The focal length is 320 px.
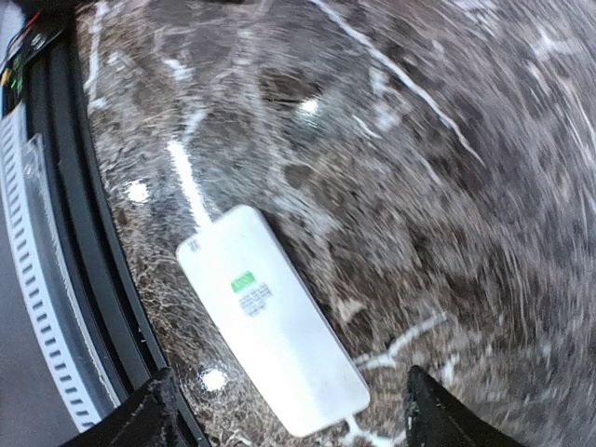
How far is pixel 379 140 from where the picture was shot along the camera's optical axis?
0.184 m

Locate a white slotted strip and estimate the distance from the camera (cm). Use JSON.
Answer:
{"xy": [37, 280], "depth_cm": 20.5}

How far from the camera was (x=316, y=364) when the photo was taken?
164 mm

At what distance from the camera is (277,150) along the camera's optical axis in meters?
0.191

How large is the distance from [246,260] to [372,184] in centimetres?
8.5

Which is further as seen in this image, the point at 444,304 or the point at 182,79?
the point at 182,79

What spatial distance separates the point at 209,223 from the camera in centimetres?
19.3

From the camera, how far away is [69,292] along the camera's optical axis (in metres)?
0.198

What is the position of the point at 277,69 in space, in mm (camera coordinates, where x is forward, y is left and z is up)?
(194, 7, 102)

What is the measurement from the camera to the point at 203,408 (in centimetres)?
18.7

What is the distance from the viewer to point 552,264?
0.540ft

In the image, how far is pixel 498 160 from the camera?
17.4 centimetres

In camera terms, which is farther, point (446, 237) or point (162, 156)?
point (162, 156)

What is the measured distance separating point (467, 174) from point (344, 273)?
9.9 cm

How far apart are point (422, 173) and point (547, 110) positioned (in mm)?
121

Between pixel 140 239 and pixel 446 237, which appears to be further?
pixel 140 239

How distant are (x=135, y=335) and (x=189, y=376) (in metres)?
0.047

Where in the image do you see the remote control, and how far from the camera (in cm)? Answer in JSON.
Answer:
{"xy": [271, 321], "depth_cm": 16.8}

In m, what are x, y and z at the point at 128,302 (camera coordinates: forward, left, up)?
(0.197, 0.110, -0.054)
